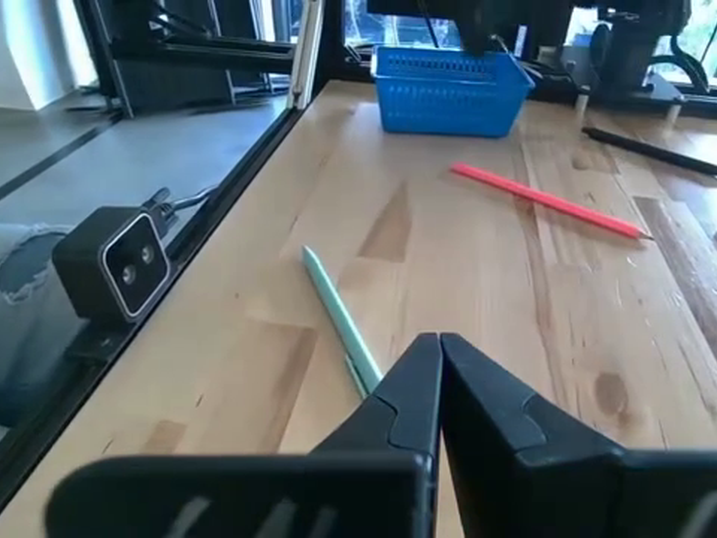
### Camera distance of point <218, 396>? [m] Leave out the unit.
0.236

### Find the distance between point <14, 453> and the camera. [m] Leave out the unit.
0.211

### whats closer to the camera point <99, 293> or point <669, 84>
point <99, 293>

### What distance is point <154, 184> from the camera at? [m] Leave out the unit.
2.039

### Please report the distance between the lens and point <178, 414>. [m] Leave out the unit.
0.228

